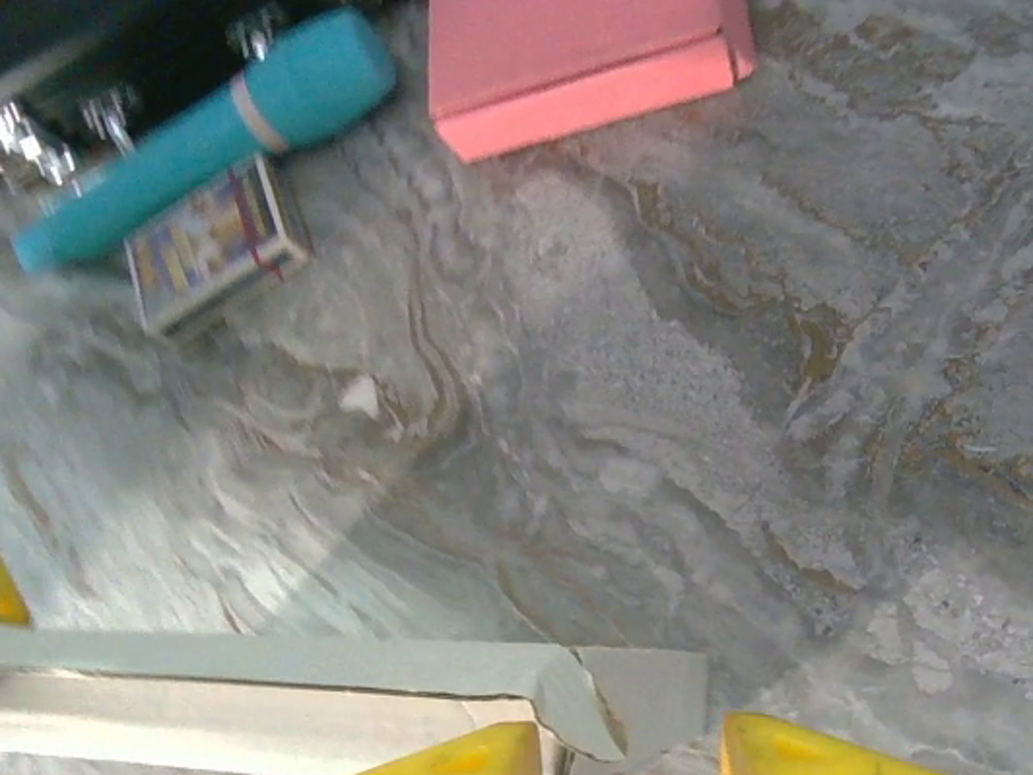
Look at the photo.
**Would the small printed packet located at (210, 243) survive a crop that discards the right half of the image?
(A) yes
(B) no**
(A) yes

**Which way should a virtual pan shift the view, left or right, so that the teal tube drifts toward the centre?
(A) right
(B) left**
(B) left

